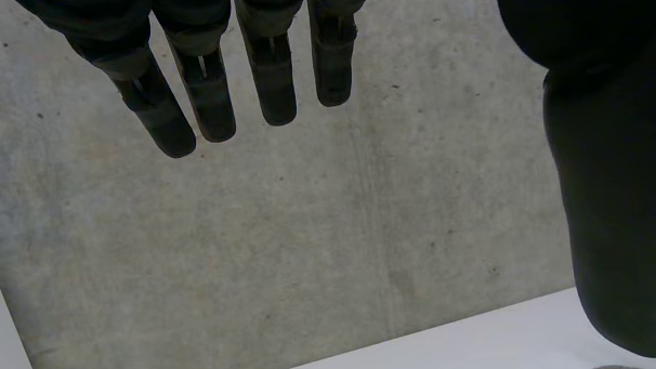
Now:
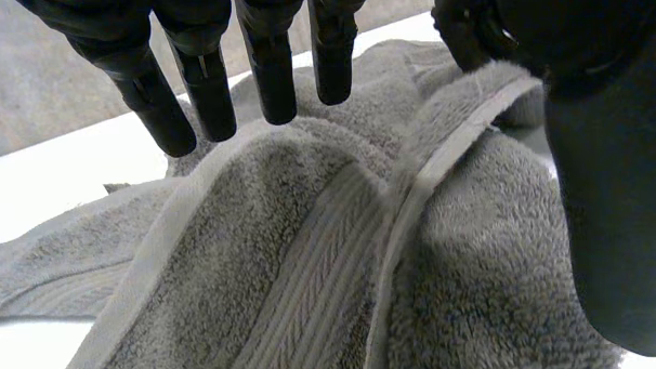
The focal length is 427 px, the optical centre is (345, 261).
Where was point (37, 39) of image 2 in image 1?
[162, 328]
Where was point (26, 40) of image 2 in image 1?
[154, 329]
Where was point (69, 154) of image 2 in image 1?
out of view
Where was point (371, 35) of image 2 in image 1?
[454, 330]
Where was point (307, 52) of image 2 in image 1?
[393, 340]
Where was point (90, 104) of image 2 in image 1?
out of view
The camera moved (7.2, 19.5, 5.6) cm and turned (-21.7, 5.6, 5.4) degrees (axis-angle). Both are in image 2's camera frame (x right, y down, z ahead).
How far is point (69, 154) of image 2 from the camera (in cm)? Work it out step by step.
Match in image 1: out of view, so can't triangulate
Depth ≈ 56.8 cm
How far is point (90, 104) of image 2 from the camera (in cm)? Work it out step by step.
Match in image 1: out of view, so can't triangulate
Depth ≈ 64.7 cm
